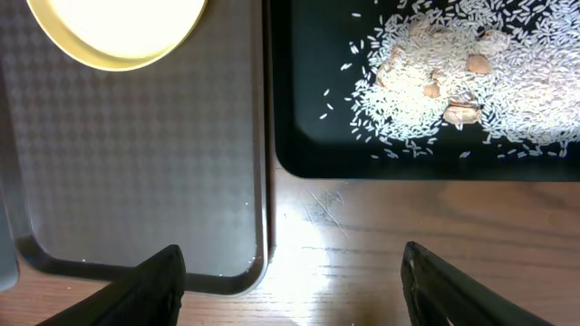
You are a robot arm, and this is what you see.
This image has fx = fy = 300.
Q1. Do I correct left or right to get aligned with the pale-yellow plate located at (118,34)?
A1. Confirmed: left.

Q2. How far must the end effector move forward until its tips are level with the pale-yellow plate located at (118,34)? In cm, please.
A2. About 22.5 cm.

